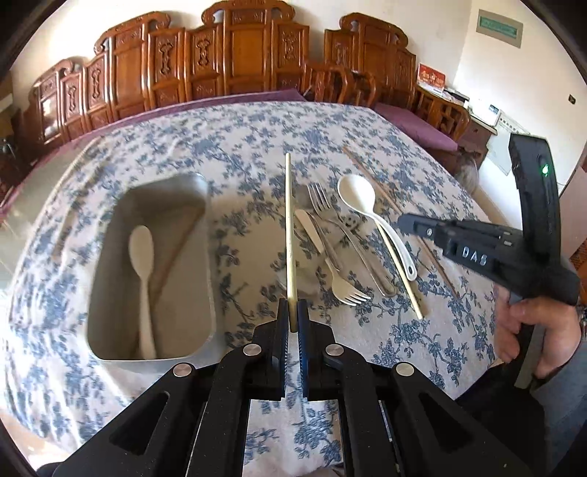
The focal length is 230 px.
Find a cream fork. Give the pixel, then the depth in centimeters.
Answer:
[345,290], 22.8 centimeters

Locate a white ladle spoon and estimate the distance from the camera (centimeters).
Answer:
[358,198], 30.6 centimeters

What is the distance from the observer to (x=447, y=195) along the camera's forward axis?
1.239 ft

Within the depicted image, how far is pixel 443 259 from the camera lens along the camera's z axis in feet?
0.887

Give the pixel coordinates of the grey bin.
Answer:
[99,294]

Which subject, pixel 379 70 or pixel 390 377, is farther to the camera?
pixel 379 70

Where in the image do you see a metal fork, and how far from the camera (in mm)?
[323, 206], 308 mm

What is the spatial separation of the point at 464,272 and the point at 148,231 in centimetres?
42.5

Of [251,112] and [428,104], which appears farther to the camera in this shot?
[428,104]

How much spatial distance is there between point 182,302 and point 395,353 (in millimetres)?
218

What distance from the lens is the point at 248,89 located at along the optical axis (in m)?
1.030

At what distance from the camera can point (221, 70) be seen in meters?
0.912

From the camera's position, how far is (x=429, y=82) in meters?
1.118

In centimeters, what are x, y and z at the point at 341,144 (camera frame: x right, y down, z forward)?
(10.4, -22.6, 44.1)

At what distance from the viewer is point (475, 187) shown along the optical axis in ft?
4.469

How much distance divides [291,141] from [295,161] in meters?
0.083

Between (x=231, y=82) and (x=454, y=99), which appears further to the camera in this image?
(x=454, y=99)

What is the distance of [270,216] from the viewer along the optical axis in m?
0.286

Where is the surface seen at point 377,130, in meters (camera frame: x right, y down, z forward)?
(0.236, -0.336, 0.539)

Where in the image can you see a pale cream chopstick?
(289,235)

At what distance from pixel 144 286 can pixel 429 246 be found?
0.366m

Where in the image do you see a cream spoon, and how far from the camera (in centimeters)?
(143,264), 21.2 centimeters

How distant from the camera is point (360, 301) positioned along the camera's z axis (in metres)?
0.221
